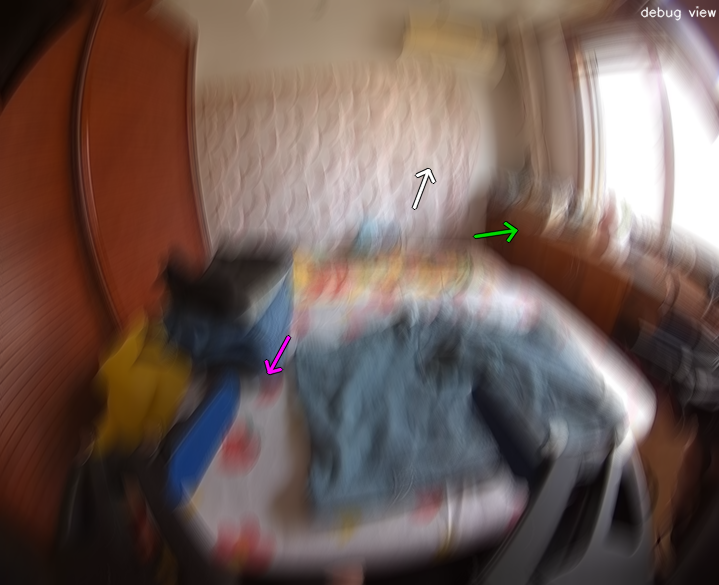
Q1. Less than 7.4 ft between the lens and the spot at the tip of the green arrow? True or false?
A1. True.

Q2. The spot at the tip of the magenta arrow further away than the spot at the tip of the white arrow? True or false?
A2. False.

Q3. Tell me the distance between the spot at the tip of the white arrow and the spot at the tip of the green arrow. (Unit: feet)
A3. 2.5 ft.

